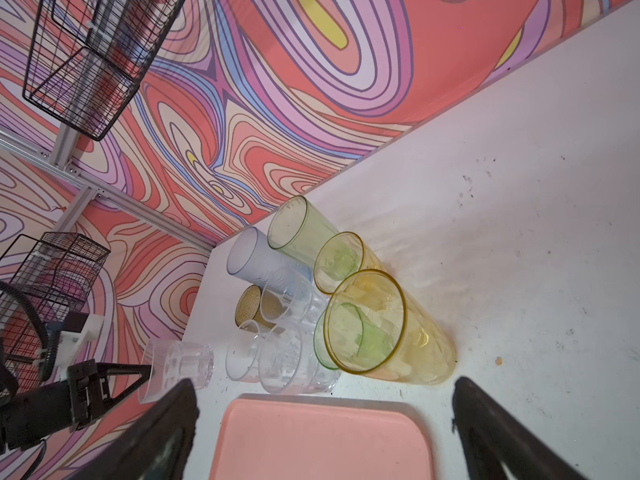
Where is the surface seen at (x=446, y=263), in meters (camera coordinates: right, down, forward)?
(0.162, 0.029, 0.346)

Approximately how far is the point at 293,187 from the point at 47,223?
0.627 meters

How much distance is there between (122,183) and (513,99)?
942 millimetres

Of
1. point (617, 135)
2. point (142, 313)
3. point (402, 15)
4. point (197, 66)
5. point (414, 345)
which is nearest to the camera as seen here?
point (414, 345)

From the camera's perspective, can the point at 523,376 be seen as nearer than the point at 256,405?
Yes

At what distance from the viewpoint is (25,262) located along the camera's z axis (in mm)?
614

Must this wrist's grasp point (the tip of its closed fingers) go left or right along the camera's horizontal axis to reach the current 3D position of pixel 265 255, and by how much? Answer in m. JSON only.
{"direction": "left", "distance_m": 0.085}

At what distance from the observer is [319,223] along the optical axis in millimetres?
376

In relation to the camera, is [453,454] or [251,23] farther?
[251,23]

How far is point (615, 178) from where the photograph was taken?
26.7 centimetres

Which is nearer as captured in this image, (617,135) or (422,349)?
(422,349)

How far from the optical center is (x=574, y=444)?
0.211 meters

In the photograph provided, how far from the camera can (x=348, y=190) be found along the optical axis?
22.01 inches

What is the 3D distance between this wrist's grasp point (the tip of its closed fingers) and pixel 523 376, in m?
0.253

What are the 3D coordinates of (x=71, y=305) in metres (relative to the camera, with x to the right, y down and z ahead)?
(-0.597, 0.148, 0.647)

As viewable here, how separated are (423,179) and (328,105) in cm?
23.8

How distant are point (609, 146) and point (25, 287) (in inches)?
40.58

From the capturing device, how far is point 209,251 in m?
0.978

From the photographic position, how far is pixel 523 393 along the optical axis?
0.244 meters

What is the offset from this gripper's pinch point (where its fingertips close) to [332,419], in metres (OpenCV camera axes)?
(0.017, 0.171, 0.261)

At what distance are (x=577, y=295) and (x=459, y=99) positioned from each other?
14.08 inches

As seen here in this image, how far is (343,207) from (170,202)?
0.586 metres

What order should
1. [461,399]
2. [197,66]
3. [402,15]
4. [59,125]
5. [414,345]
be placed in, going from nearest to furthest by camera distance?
[461,399]
[414,345]
[402,15]
[197,66]
[59,125]

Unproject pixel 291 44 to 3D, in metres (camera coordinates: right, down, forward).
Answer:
(-0.049, -0.311, 0.455)

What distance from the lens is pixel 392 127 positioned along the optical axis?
54.3 cm

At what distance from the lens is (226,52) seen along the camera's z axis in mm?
480

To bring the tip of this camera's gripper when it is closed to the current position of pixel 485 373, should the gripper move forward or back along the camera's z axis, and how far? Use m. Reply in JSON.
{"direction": "forward", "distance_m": 0.175}
